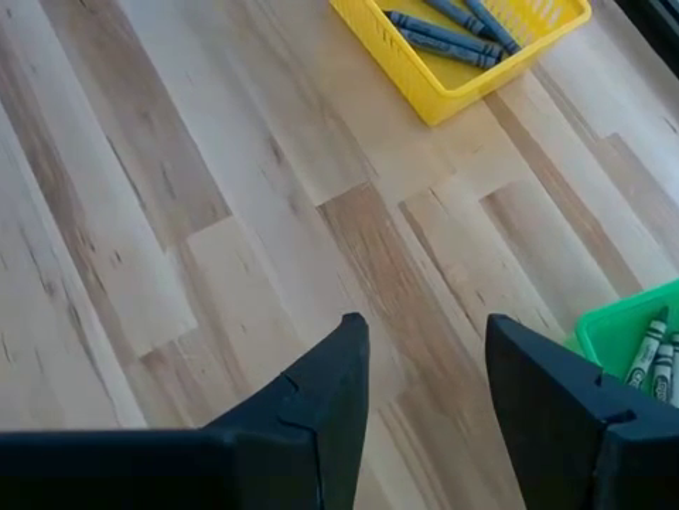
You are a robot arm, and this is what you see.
### Please report the distance between the lens and the point at x=23, y=405. A rough figure will do.
25 cm

### Please report the distance between the lens and the point at x=333, y=281. A rough figure will do.
27 cm

### Please report the distance between the lens and the point at x=47, y=180. A rough figure will do.
28 cm

### Please report the distance between the lens and the point at x=262, y=99. A rough figure will do.
30 cm

### Please report the distance between the lens and the point at x=418, y=422. A rough figure will do.
25 cm

### Please report the distance between the lens and the point at x=504, y=123. A rough figure will do.
29 cm

